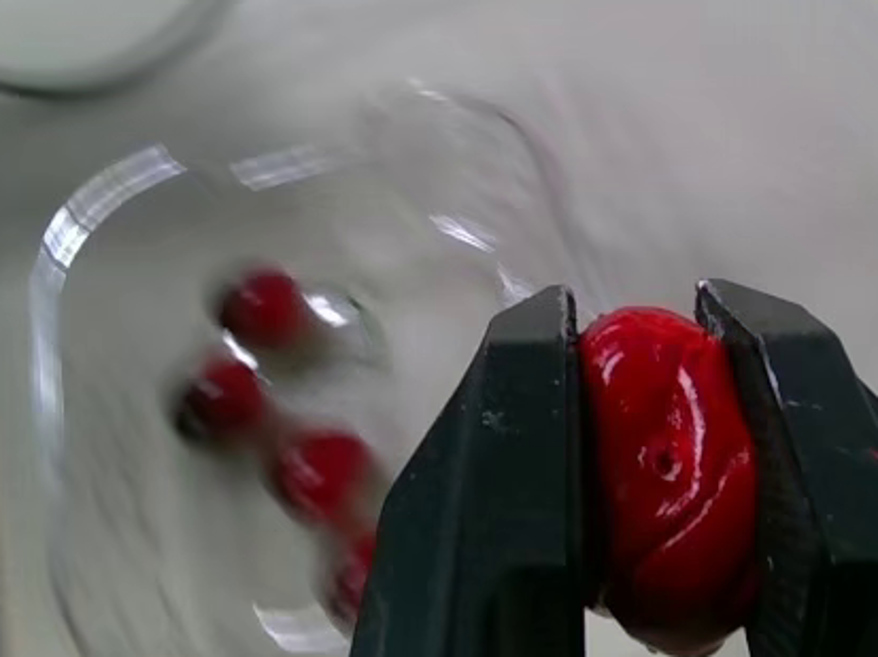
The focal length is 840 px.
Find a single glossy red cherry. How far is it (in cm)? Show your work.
Position in the image: (668, 477)
Edge pixels: (597, 486), (756, 476)
Span in the image = √((756 − 597)² + (486 − 476)²) = 159 px
Actual span ≈ 1.3 cm
Distance from the camera = focal length × actual span / span in the image = 840 × 1.3 / 159 = 6.9 cm
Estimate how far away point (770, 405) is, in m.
0.070
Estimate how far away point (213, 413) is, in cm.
26.4
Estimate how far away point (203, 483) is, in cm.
27.3
